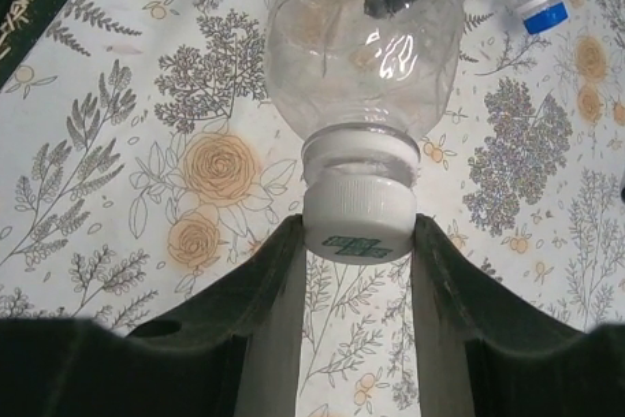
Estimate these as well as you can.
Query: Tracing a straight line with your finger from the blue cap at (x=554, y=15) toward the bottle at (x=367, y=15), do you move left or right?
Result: left
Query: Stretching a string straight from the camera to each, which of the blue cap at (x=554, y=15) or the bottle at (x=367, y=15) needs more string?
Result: the blue cap
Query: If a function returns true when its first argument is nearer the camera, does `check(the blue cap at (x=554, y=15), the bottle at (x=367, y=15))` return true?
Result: no
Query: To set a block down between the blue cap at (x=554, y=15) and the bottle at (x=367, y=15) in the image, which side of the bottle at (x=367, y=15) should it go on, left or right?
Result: right
